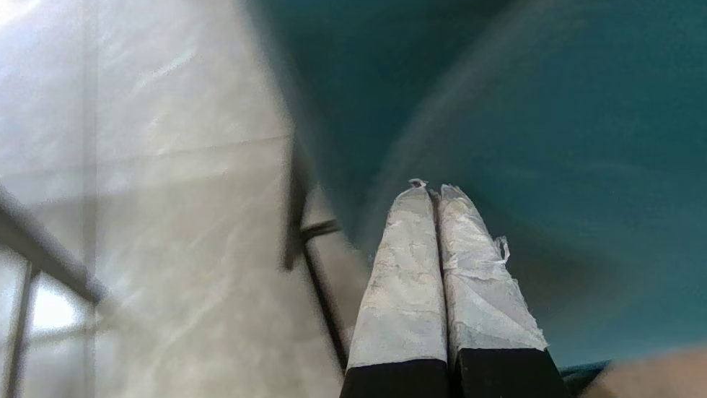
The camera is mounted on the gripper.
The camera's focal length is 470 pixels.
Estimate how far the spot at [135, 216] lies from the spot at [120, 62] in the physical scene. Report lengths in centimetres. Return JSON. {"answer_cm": 44}
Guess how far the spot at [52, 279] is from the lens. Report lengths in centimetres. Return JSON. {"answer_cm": 67}
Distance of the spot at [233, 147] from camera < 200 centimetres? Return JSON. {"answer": true}
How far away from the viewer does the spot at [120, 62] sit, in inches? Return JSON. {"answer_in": 44}
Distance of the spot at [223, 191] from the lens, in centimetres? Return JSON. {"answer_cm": 94}
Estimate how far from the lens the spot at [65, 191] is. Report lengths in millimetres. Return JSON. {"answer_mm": 912}
